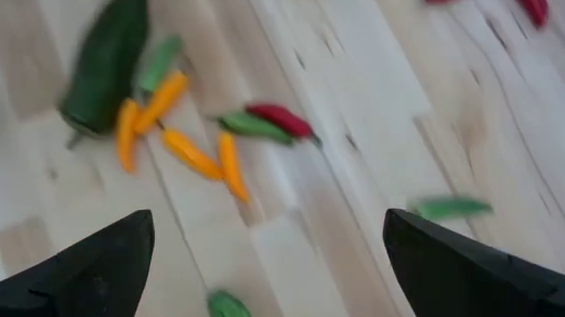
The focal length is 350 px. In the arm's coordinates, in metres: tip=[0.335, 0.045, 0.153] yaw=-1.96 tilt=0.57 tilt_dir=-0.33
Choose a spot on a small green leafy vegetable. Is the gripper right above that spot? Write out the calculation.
Small green leafy vegetable: at (228, 314)
Going straight down, the gripper lands at: (258, 235)
Error right in the picture ≈ -0.021 m
Error up in the picture ≈ -0.053 m
Picture right, in the arm's axes = (cos(yaw), sin(yaw)) = (cos(-1.96), sin(-1.96)) = (-0.379, -0.925)
Picture up, in the arm's axes = (-sin(yaw), cos(yaw)) = (0.925, -0.379)
Move = error right × picture right + error up × picture up = -0.021 × (-0.379, -0.925) + (-0.053) × (0.925, -0.379) = (-0.041, 0.040) m
New position = tip + move = (0.335, 0.045) + (-0.041, 0.040) = (0.294, 0.085) m
Length of the move = √((-0.041)² + 0.040²) = 0.057 m
Lined up (within 0.02 m)? 0.057 ≥ 0.02, so no
